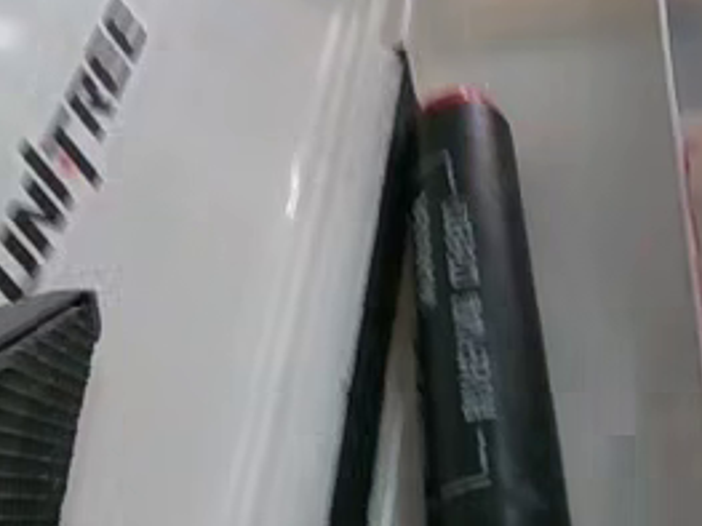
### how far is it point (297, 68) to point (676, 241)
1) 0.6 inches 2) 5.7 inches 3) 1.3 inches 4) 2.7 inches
4

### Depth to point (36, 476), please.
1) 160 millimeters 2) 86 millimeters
2

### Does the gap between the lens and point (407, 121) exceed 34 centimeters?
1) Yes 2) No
2

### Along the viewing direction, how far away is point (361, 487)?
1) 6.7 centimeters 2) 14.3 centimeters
2

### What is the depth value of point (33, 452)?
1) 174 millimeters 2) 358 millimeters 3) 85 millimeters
3

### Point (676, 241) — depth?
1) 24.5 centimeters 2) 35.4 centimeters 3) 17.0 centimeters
3

